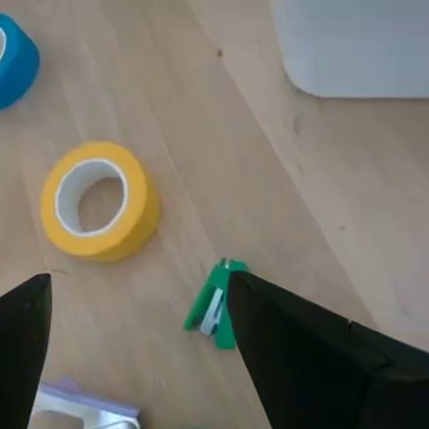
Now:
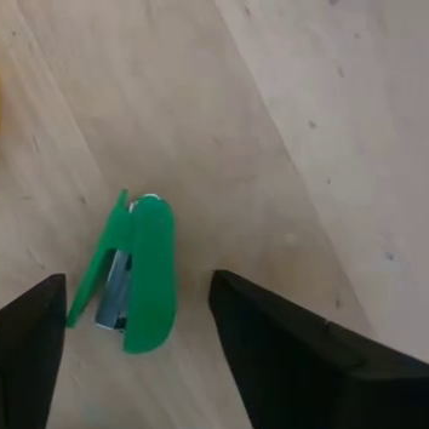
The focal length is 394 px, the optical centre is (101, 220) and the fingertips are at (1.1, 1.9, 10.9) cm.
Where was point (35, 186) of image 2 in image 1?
[175, 255]
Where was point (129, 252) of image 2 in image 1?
[223, 290]
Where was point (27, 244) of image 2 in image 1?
[167, 286]
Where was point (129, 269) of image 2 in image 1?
[222, 300]
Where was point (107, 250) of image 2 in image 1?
[211, 287]
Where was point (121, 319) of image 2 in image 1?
[215, 329]
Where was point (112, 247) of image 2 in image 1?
[214, 286]
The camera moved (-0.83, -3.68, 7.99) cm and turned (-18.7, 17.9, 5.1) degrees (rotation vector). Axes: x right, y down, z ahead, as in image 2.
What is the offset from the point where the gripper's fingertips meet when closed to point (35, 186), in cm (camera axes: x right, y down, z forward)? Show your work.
Same point in image 1: (175, 255)
Lens distortion: small
Corrected for the turn = (175, 255) rotated by (18.7, -17.9, -5.1) degrees = (47, 123)
Disparity in y = 123 - 186 = -63 px
Pixels from centre = 123 - 220 = -97 px
Depth = (focal length · move down - pixels from centre · move ahead) / disparity = (394 · (-3.68) - (-97) · 7.99) / (-63) = (-1449.92 - (-775.03)) / (-63) = -674.89 / (-63) = 10.7 cm
Right of the camera = (x - centre x) · depth / focal length = (35 - 101) · 10.7 / 394 = -1.8 cm
Down from the camera = (y - centre y) · depth / focal length = (186 - 220) · 10.7 / 394 = -0.9 cm
Offset = (right, down, depth) - fingertips = (-1.8, -0.9, 10.7) - (1.1, 1.9, 10.9) = (-2.9, -2.8, -0.2) cm
Would closing now pinch that exact spot? no
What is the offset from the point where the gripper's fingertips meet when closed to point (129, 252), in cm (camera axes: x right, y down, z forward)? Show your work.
Same point in image 1: (223, 290)
Lens distortion: small
Corrected for the turn = (223, 290) rotated by (18.7, -17.9, -5.1) degrees = (95, 154)
Disparity in y = 154 - 252 = -98 px
Pixels from centre = 154 - 220 = -66 px
Depth = (focal length · move down - pixels from centre · move ahead) / disparity = (394 · (-3.68) - (-66) · 7.99) / (-98) = (-1449.92 - (-527.34)) / (-98) = -922.58 / (-98) = 9.4 cm
Right of the camera = (x - centre x) · depth / focal length = (129 - 101) · 9.4 / 394 = 0.7 cm
Down from the camera = (y - centre y) · depth / focal length = (252 - 220) · 9.4 / 394 = 0.8 cm
Offset = (right, down, depth) - fingertips = (0.7, 0.8, 9.4) - (1.1, 1.9, 10.9) = (-0.4, -1.1, -1.5) cm
Would closing now pinch that exact spot? maybe
